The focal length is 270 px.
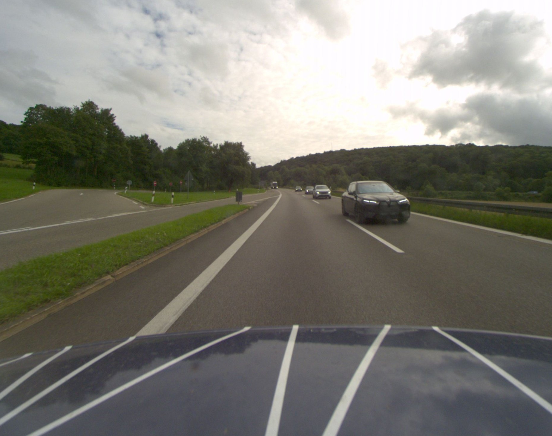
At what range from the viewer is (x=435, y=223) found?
10.8 metres

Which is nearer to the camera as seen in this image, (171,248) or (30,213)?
(171,248)

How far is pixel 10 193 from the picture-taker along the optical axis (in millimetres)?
28433

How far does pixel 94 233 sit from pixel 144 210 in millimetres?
9372

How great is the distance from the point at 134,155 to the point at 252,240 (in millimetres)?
70064

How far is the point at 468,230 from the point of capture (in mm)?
8913

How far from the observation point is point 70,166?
5657 centimetres

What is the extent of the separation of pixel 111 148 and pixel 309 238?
66.0 metres

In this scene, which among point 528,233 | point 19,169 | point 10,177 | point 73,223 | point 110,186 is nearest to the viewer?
point 528,233

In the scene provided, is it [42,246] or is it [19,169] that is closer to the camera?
[42,246]

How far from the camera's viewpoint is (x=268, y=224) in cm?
1229

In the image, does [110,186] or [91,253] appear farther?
[110,186]

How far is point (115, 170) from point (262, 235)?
240 ft

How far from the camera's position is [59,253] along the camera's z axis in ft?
25.6

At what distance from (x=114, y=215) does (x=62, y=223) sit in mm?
3263

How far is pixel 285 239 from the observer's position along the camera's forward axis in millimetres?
8772

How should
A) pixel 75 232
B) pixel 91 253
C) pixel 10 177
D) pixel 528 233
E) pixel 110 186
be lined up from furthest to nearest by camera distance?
pixel 110 186, pixel 10 177, pixel 75 232, pixel 528 233, pixel 91 253

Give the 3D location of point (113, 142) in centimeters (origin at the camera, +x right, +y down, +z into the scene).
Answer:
(-3553, -1681, 6179)

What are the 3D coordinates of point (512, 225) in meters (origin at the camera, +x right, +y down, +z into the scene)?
(7.30, 0.24, 7.87)

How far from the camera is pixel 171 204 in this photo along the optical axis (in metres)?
23.4

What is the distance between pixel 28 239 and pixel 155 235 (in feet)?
15.6

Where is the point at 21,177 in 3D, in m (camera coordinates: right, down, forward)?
(-45.49, -7.47, 52.25)

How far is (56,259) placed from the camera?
7.10 m
